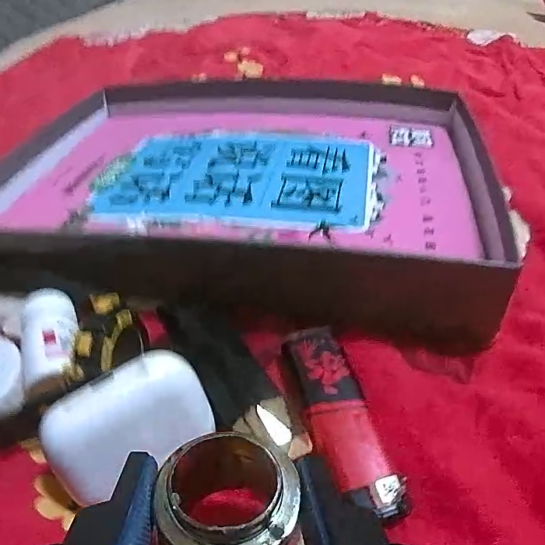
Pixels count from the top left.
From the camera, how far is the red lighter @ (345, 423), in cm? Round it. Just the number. 16
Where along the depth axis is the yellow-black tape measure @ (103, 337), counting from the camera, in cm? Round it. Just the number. 17
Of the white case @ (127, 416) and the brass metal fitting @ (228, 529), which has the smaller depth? brass metal fitting
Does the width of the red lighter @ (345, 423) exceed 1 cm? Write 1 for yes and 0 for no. 1
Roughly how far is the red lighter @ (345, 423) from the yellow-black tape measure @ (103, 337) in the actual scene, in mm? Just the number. 89
